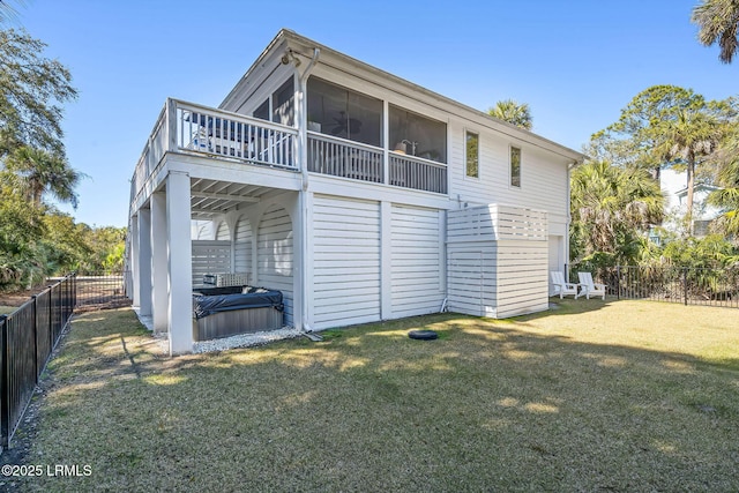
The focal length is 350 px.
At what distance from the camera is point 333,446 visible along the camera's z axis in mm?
2881

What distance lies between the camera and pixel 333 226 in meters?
7.43

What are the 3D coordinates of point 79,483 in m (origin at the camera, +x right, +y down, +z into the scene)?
(-2.04, 1.66, 2.43)

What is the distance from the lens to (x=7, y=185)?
15883 mm

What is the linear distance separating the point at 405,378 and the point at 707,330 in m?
7.01

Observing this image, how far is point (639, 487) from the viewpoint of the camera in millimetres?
2318

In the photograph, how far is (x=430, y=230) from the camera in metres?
9.23

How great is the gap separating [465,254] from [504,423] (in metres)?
6.01

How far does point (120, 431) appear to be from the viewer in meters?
3.17

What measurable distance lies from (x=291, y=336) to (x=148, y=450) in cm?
384

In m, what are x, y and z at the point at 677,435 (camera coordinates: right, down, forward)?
(2.65, 1.63, 3.00)

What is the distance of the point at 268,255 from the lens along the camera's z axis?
27.9 ft

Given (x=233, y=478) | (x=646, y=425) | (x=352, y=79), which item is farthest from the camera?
(x=352, y=79)

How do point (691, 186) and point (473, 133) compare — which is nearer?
point (473, 133)

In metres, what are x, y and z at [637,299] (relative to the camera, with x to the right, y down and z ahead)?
(9.22, 1.82, 11.92)

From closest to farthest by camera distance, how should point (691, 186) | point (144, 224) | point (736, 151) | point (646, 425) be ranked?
point (646, 425) < point (144, 224) < point (736, 151) < point (691, 186)

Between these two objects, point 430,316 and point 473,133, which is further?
point 473,133

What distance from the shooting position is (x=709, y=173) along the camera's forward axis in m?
21.6

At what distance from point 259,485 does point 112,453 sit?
139cm

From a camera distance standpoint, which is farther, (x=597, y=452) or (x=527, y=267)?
(x=527, y=267)

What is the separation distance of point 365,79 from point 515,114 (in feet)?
48.4

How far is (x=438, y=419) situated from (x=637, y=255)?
13.7 meters

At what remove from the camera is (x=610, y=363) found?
200 inches
